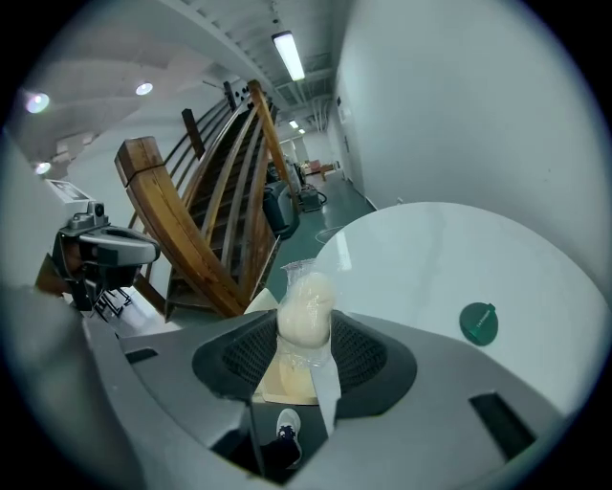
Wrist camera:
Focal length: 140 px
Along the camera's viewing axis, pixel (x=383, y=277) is 0.21 m out.
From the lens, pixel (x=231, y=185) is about 1.70 m away.
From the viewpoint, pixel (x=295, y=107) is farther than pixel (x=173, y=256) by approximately 2.52 m.
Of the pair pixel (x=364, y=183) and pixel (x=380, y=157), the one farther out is pixel (x=364, y=183).
